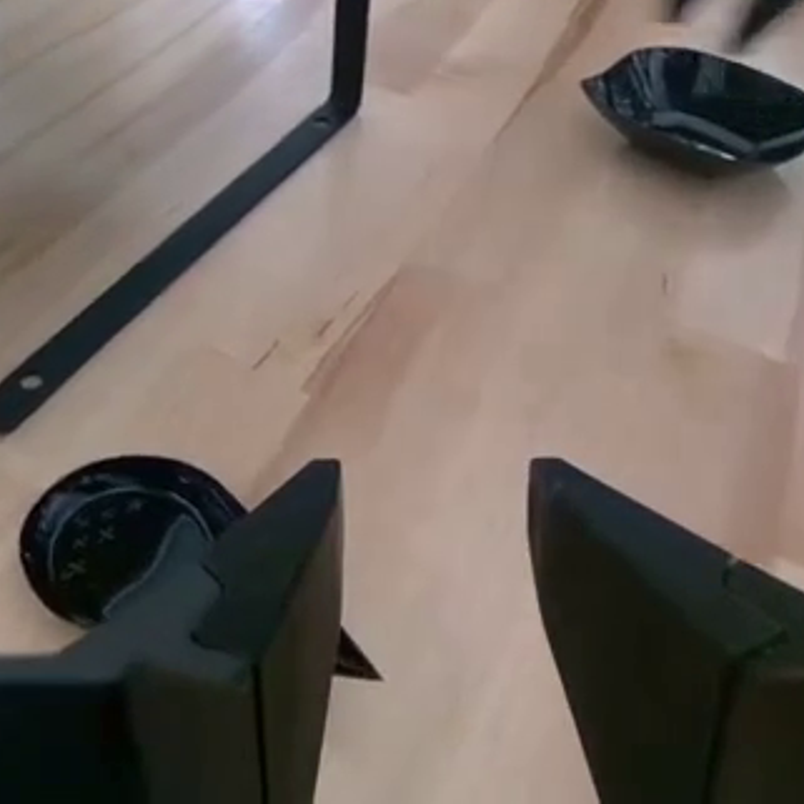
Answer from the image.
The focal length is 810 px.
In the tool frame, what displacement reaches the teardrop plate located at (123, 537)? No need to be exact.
Left by 3 in, down by 2 in, forward by 3 in
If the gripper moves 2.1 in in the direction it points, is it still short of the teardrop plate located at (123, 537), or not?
Yes
